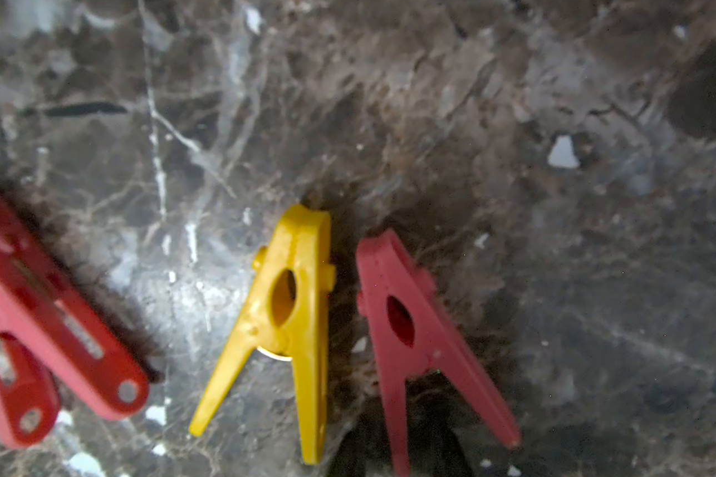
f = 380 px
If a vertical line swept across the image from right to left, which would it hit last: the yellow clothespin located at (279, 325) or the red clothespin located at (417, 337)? the yellow clothespin
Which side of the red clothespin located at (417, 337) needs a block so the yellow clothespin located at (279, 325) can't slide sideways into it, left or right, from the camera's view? left
